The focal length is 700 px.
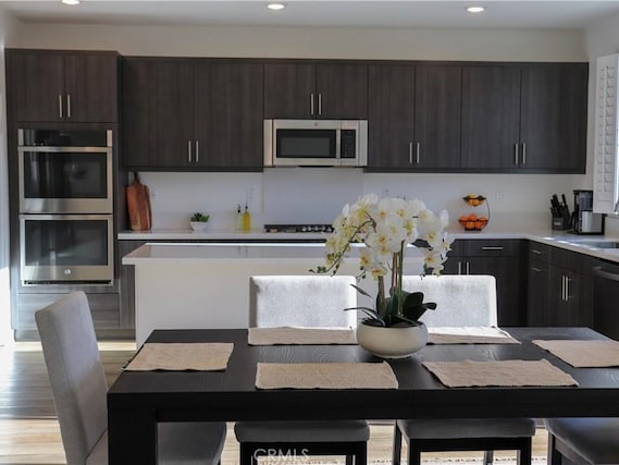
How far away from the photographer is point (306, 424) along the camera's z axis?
2321 millimetres

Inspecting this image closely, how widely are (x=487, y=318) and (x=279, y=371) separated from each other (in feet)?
3.78

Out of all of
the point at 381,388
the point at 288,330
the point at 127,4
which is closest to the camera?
the point at 381,388

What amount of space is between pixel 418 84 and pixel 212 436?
4.15 m

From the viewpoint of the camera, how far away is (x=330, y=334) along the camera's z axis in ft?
8.07

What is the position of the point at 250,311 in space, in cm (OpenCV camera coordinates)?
(-23, 32, 279)

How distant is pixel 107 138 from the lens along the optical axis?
545cm

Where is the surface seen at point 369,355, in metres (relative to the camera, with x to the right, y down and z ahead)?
(0.19, 0.39, 2.19)

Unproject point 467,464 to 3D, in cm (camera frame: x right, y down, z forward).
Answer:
(71, 104, 314)

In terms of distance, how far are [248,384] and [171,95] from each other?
13.8 feet

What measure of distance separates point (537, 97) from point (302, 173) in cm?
207

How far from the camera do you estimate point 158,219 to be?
19.9ft

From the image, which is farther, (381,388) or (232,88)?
(232,88)

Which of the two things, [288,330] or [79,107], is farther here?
[79,107]

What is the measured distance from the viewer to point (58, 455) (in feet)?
10.5

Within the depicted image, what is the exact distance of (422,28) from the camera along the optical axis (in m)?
5.96

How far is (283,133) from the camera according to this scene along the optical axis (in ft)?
18.6

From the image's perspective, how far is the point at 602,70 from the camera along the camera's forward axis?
17.6 ft

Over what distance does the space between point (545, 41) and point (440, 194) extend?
159 cm

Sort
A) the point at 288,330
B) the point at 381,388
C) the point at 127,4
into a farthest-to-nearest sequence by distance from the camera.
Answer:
the point at 127,4 → the point at 288,330 → the point at 381,388

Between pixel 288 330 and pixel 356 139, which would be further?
pixel 356 139

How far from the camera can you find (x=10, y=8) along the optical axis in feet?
17.6

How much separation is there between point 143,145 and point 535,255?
3234mm
